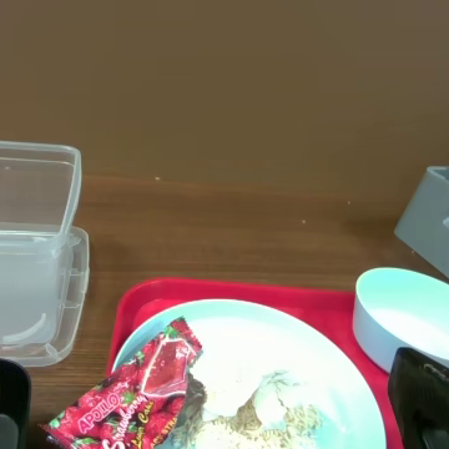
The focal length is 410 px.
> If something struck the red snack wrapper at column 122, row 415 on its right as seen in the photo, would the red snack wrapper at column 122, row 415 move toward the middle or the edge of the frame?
the edge
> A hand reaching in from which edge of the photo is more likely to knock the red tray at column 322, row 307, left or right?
right
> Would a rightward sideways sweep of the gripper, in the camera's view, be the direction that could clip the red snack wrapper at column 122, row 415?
no
